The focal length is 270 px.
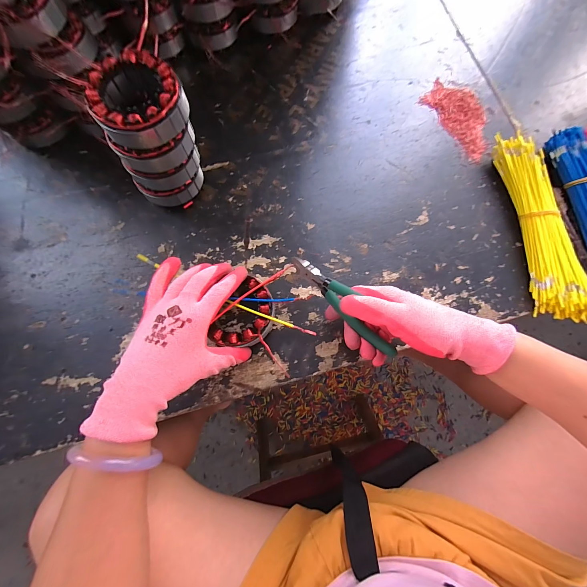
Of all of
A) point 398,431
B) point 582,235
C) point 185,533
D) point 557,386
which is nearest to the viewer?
point 557,386

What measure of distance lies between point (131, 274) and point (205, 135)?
0.804 ft

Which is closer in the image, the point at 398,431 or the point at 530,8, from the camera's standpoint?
the point at 530,8

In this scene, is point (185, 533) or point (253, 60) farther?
point (253, 60)

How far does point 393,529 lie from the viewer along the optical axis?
31.7 centimetres

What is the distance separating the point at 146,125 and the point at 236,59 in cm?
33.4

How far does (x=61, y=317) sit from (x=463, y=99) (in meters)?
0.664

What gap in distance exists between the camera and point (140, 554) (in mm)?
218

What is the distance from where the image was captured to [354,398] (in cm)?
83.9

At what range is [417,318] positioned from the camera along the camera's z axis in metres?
0.229

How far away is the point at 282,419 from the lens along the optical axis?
82.8 cm

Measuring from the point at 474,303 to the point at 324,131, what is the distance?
0.336 meters

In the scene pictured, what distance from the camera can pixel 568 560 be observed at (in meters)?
0.293

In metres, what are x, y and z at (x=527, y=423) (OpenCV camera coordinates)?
(0.301, 0.168, 0.342)

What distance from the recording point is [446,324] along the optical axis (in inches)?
8.95

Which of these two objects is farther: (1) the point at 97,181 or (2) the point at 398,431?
(2) the point at 398,431

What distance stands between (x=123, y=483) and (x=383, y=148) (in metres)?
0.502

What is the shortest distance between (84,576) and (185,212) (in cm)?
37.3

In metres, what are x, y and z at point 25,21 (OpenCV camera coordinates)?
(-0.282, -0.286, 0.279)

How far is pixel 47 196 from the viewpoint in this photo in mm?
386

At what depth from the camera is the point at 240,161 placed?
40.7cm

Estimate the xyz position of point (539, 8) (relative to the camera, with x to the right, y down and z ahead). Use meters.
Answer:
(0.443, -0.512, 0.477)

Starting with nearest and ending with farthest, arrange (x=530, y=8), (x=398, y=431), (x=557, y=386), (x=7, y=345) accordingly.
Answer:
(x=557, y=386) → (x=7, y=345) → (x=530, y=8) → (x=398, y=431)
